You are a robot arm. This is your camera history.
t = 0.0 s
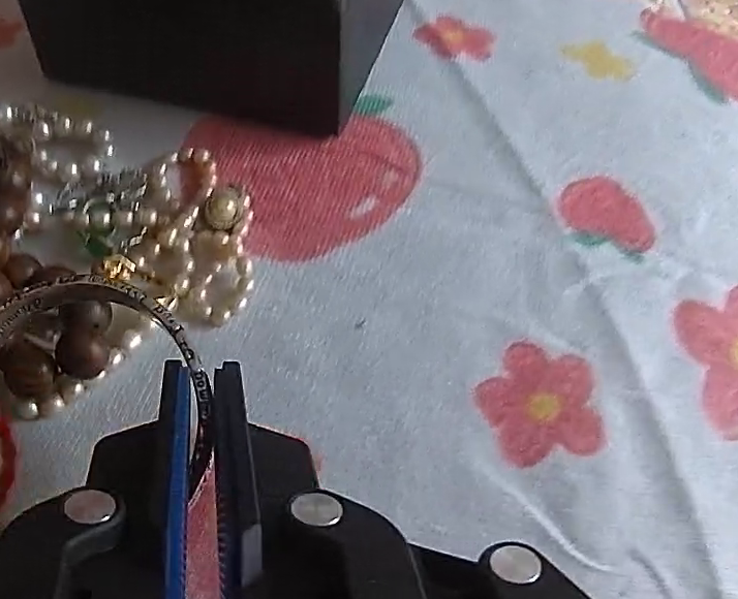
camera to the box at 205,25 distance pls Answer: 18 centimeters
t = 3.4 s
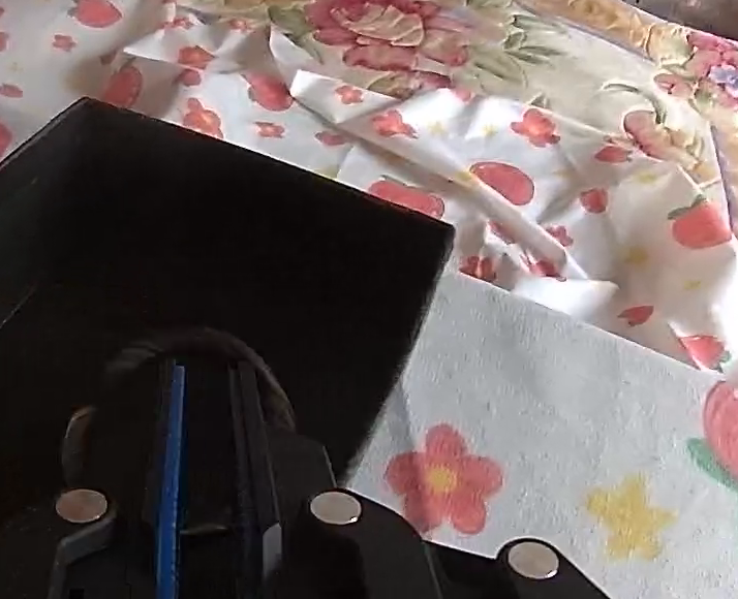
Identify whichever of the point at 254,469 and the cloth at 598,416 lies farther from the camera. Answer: The cloth at 598,416
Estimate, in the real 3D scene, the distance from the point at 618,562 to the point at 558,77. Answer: 86 centimeters
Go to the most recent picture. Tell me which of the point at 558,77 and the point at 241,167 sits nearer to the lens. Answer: The point at 241,167
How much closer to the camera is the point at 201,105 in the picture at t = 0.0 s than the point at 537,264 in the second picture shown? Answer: 40 centimeters
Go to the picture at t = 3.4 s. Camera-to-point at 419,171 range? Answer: 68 centimeters
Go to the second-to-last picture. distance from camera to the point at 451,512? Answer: 14 centimeters
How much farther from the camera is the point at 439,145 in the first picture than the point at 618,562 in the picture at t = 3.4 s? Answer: 4 centimeters
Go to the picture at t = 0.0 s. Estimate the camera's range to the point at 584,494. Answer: 15 centimeters
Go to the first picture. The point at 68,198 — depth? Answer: 19 centimeters
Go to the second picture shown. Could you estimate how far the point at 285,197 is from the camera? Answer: 18 centimeters
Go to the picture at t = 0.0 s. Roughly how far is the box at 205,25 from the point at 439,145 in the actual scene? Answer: 9 centimeters
